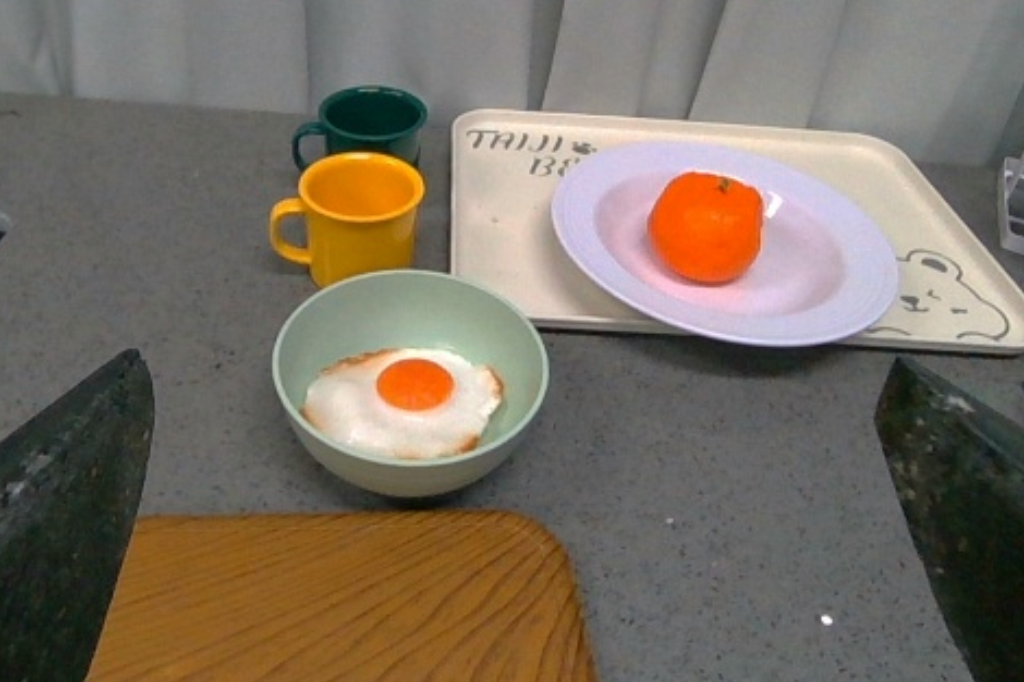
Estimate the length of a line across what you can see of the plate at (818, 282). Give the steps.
Real span ≈ 22.6 cm
Edges: (557, 192), (894, 296)
Apparent span = √((894 - 557)² + (296 - 192)²) = 353 px
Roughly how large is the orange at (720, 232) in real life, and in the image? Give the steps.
Real span ≈ 7.1 cm
Edges: (652, 209), (759, 245)
Apparent span = √((759 - 652)² + (245 - 209)²) = 113 px
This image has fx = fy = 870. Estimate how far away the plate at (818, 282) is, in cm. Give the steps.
Distance = focal length × real span / apparent span = 870 × 22.6 / 353 = 55.7 cm
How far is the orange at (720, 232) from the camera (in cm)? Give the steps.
Distance = focal length × real span / apparent span = 870 × 7.1 / 113 = 54.7 cm
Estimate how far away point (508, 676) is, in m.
0.337
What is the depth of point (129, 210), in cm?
62.4
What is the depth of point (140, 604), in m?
0.354
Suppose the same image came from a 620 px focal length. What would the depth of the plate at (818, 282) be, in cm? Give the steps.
Distance = focal length × real span / apparent span = 620 × 22.6 / 353 = 39.7 cm
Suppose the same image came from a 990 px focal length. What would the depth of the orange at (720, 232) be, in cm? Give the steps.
Distance = focal length × real span / apparent span = 990 × 7.1 / 113 = 62.2 cm
